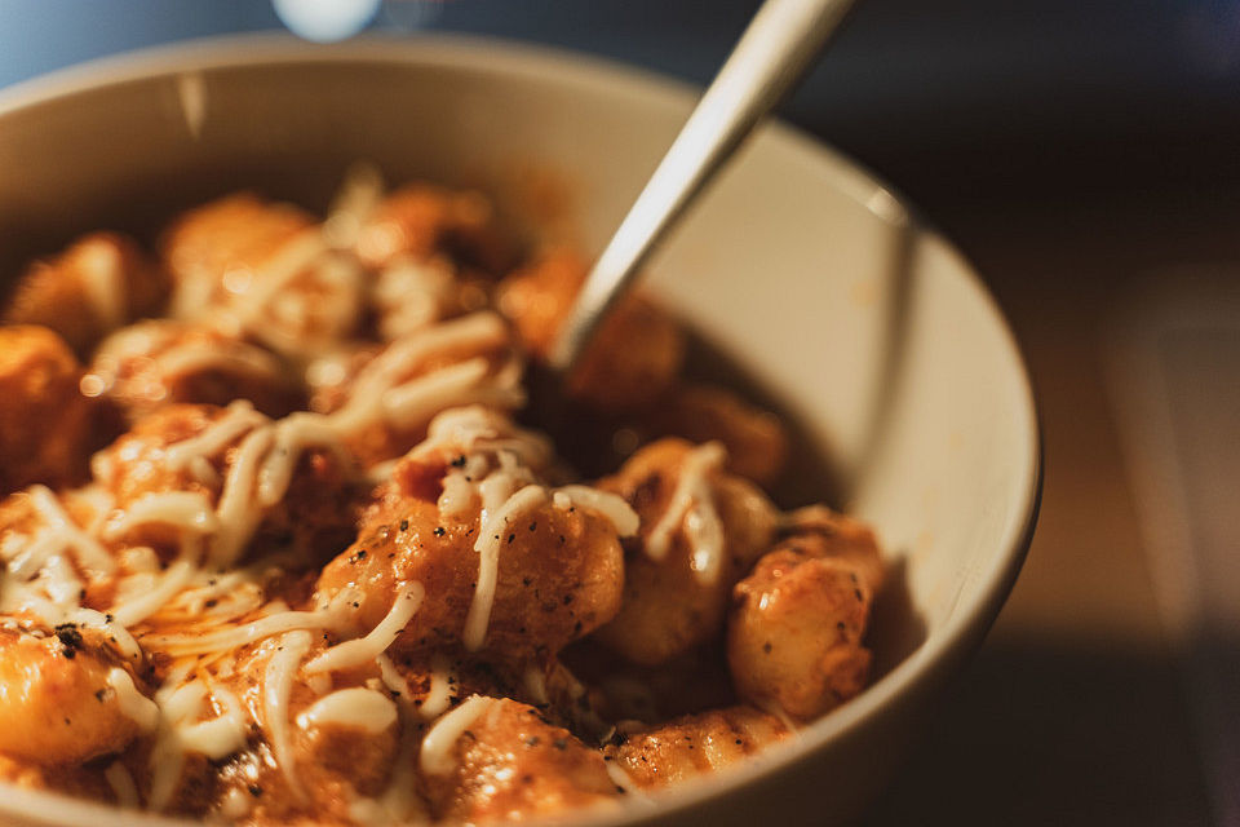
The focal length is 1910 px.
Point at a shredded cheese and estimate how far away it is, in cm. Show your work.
Position in the image: (280, 702)
Edges: (286, 635), (293, 794)
Size in the image = sqrt((293 - 286)^2 + (794 - 635)^2) = 159 px
Actual size ≈ 1.6 cm
Depth = focal length * actual size / size in the image = 1910 * 1.6 / 159 = 19.2 cm
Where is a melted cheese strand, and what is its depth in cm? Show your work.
Position in the image: (256, 628)
Edges: (147, 644), (357, 597)
Size in the image = sqrt((357 - 147)^2 + (644 - 597)^2) = 215 px
Actual size ≈ 2.3 cm
Depth = focal length * actual size / size in the image = 1910 * 2.3 / 215 = 20.4 cm
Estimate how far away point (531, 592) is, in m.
0.210
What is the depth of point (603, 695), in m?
0.223
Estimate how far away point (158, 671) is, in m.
0.203
